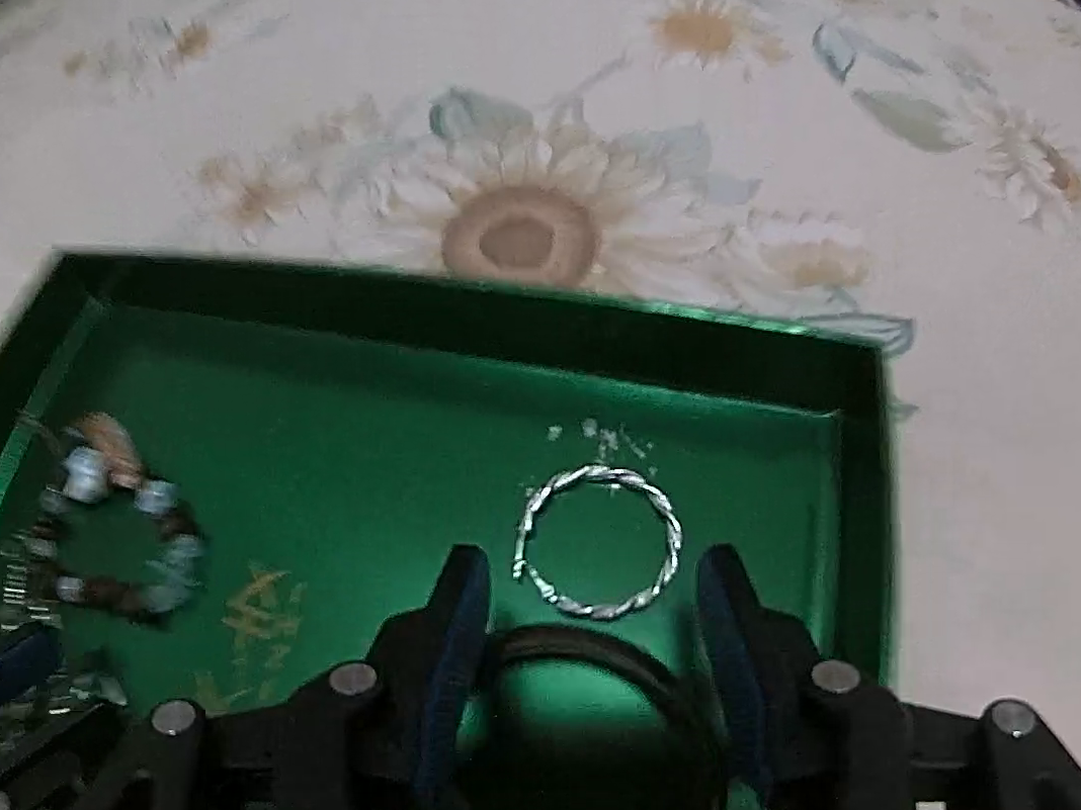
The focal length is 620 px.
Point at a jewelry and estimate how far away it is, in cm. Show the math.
Position in the image: (599, 474)
Endpoints: (519, 526), (678, 558)
Size in pixels = √((678 − 519)² + (558 − 526)²) = 162 px
Real size ≈ 4.0 cm
Distance from the camera = focal length × real size / size in pixels = 620 × 4.0 / 162 = 15.3 cm
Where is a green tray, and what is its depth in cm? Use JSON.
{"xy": [340, 424], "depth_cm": 17.0}
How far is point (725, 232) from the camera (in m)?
0.208
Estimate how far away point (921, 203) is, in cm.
22.4
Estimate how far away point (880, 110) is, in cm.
26.2
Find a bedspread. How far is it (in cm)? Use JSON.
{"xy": [784, 86], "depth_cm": 26.8}
